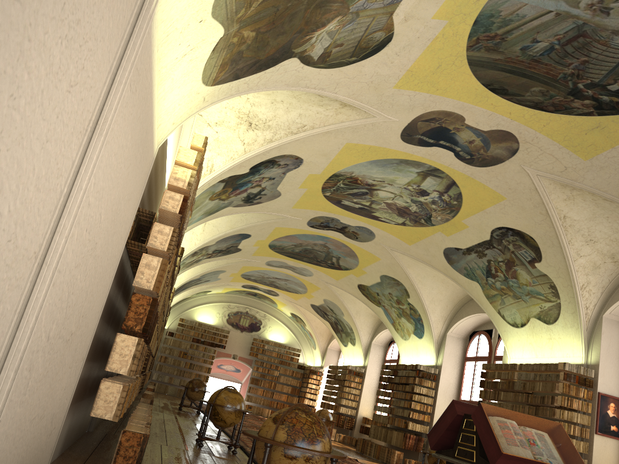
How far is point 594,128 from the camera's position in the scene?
32.2 feet

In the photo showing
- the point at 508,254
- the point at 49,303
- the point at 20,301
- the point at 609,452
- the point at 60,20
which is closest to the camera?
the point at 60,20

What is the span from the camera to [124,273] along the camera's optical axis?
28.1 ft

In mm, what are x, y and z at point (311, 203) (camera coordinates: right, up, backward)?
(66, 1215, -16768)

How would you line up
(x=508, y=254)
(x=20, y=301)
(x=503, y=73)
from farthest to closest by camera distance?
1. (x=508, y=254)
2. (x=503, y=73)
3. (x=20, y=301)

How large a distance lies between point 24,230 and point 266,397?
1368 inches

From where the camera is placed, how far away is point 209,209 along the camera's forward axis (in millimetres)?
14442

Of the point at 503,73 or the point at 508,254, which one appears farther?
the point at 508,254

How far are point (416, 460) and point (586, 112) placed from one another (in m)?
15.2

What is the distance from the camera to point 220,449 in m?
12.6

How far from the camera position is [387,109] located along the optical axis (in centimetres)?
1061

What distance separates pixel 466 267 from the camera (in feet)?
55.4

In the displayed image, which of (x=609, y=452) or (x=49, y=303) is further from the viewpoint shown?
(x=609, y=452)

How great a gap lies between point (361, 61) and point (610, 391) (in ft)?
34.2

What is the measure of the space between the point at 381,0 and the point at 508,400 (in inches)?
466

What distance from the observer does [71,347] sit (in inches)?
205

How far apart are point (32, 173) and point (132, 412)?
15.1m

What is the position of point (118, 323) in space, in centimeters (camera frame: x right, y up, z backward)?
(-361, -153, -1015)

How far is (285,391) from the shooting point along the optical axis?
35.8m

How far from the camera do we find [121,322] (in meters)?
10.7

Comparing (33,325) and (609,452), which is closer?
(33,325)

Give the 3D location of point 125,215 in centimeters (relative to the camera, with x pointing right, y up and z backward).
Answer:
(-210, 31, -612)

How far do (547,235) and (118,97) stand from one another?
1182 centimetres
